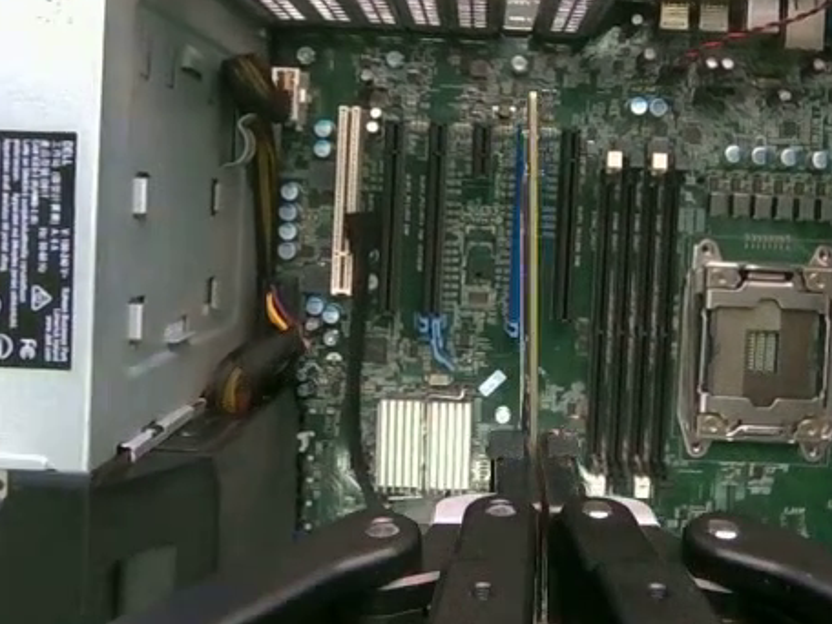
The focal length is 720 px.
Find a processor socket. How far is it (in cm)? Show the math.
Location: (765, 323)
Endpoints: (758, 440), (764, 265)
Apparent span = √((764 - 758)² + (440 - 265)²) = 175 px
Actual span ≈ 8.2 cm
Depth = focal length × actual span / apparent span = 720 × 8.2 / 175 = 33.7 cm
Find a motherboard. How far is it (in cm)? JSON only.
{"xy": [748, 196], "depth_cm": 33.4}
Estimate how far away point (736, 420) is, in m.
0.337
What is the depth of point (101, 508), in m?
0.193
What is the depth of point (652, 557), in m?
0.094
